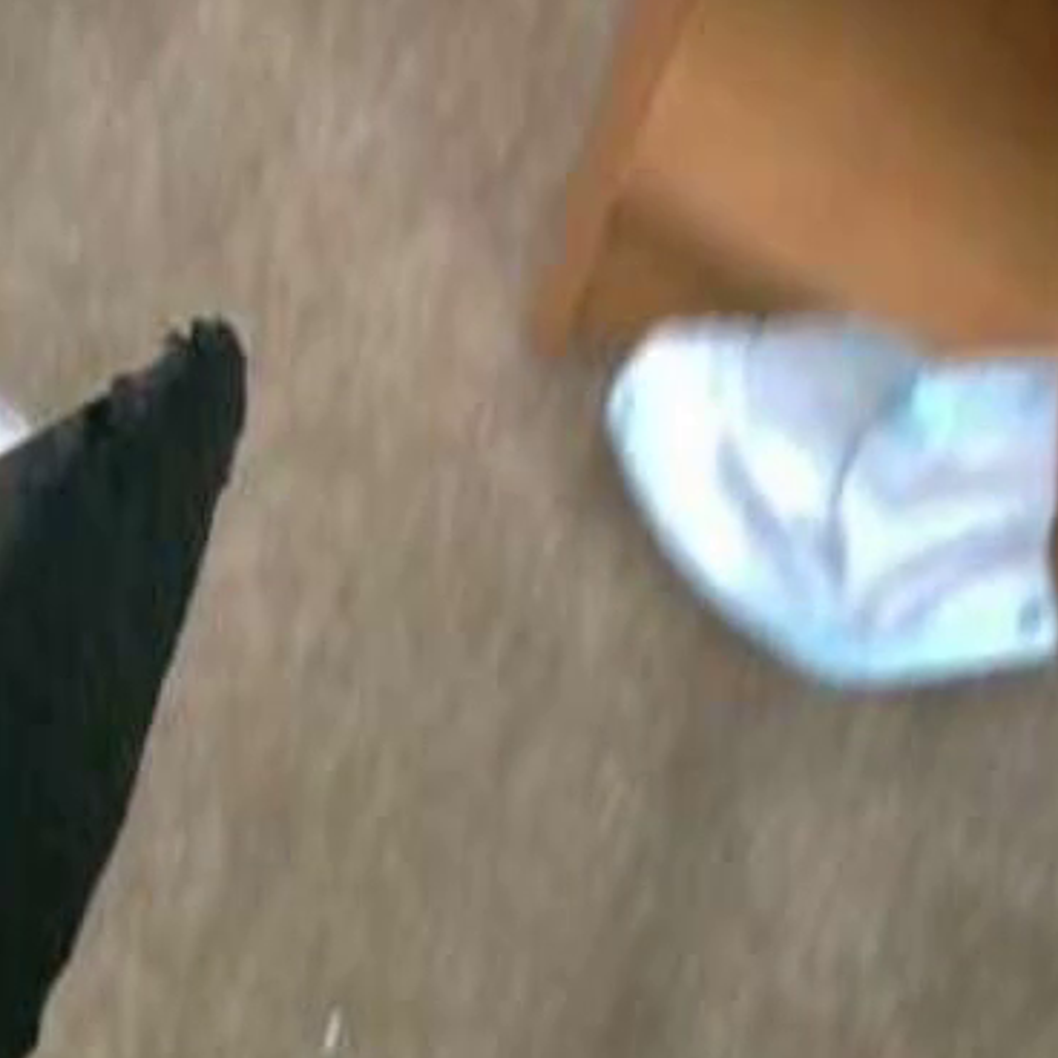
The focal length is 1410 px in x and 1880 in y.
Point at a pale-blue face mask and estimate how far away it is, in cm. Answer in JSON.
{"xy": [846, 501], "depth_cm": 41.0}
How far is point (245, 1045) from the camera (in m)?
0.328
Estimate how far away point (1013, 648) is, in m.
0.433
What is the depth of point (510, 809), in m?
0.374
